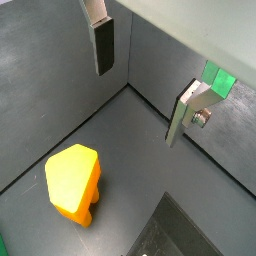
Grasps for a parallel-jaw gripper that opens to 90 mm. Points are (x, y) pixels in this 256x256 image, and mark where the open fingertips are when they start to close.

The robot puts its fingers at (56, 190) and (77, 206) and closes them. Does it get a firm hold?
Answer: No

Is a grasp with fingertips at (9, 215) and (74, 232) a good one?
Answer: No

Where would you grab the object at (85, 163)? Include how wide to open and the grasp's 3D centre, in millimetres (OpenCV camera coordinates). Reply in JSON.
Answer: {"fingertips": [[47, 207], [103, 156]], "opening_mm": 89, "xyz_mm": [-67, 54, 221]}

